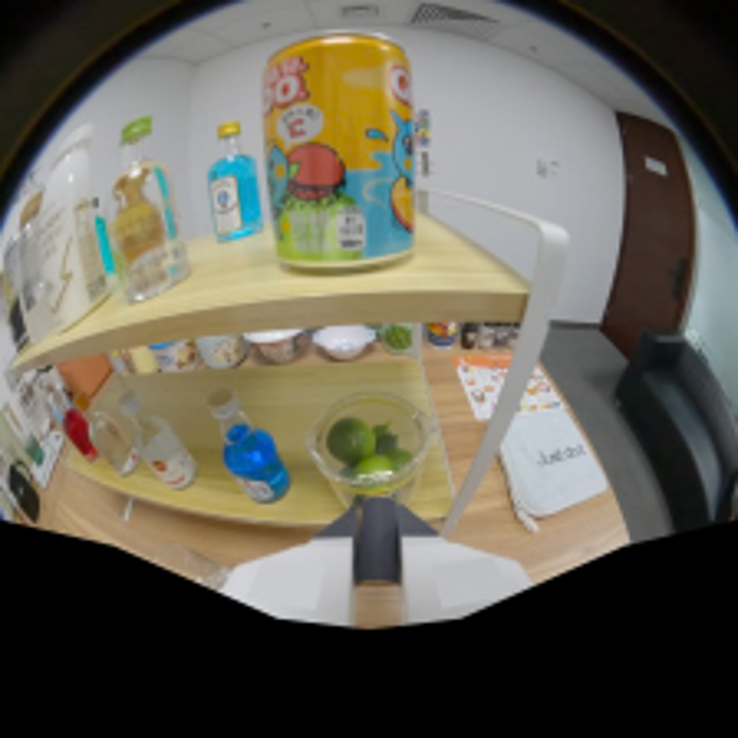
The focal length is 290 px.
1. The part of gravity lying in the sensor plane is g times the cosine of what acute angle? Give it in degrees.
38 deg.
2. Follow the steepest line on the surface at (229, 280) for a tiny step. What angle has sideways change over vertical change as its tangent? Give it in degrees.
90 deg.
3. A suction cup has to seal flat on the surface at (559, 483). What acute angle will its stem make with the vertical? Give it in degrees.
2 deg.
